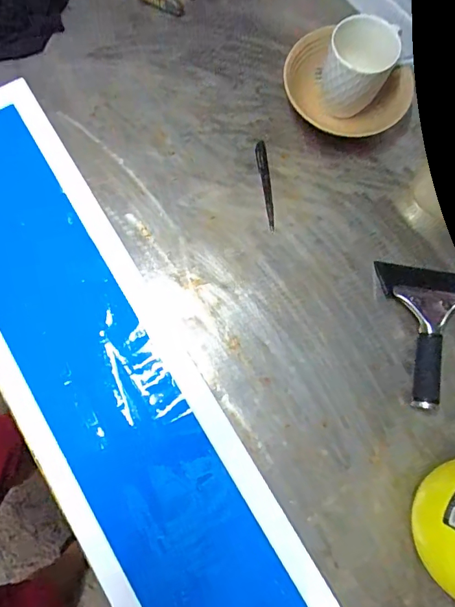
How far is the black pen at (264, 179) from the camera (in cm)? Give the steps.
Edge pixels: (259, 140), (273, 230)
True span parallel to the image plane ≈ 12.2 cm
Apparent span = sqrt((273 - 259)^2 + (230 - 140)^2) = 91 px
Focal length ≈ 440 px
Depth = focal length * true span / apparent span = 440 * 12.2 / 91 = 59.0 cm
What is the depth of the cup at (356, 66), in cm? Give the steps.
Edge pixels: (379, 17), (330, 115)
True span parallel to the image plane ≈ 13.7 cm
Apparent span = sqrt((379 - 330)^2 + (115 - 17)^2) = 110 px
Depth = focal length * true span / apparent span = 440 * 13.7 / 110 = 54.8 cm
